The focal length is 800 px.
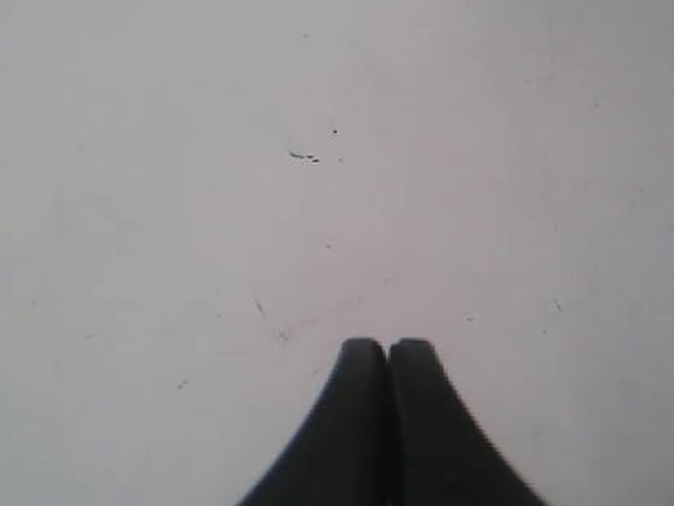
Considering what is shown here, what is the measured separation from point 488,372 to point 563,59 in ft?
0.475

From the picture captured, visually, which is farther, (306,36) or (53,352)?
(306,36)

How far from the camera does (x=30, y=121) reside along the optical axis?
0.383 meters

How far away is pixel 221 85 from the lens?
0.364 meters

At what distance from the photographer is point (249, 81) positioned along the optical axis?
1.181 feet

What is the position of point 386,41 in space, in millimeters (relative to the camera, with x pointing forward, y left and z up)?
(354, -22, 95)

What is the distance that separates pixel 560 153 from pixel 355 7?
14.0 centimetres

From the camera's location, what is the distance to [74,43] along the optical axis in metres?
0.417

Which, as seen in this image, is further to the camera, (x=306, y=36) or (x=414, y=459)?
(x=306, y=36)

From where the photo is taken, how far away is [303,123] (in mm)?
333

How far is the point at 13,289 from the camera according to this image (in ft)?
1.032

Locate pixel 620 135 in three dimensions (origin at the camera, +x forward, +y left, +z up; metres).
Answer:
(0.285, -0.102, 0.042)

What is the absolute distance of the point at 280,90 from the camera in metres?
0.350

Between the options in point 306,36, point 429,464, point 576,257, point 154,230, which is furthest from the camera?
point 306,36

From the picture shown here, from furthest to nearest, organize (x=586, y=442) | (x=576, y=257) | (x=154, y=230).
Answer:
1. (x=154, y=230)
2. (x=576, y=257)
3. (x=586, y=442)

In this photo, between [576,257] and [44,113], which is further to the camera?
[44,113]

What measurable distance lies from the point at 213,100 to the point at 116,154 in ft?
0.156

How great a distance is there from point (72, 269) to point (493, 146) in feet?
0.543

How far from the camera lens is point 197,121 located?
1.152ft

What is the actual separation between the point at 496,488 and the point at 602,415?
6.12 inches

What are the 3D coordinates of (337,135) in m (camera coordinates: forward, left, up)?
(0.323, 0.000, 0.048)

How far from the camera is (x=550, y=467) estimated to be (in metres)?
0.218
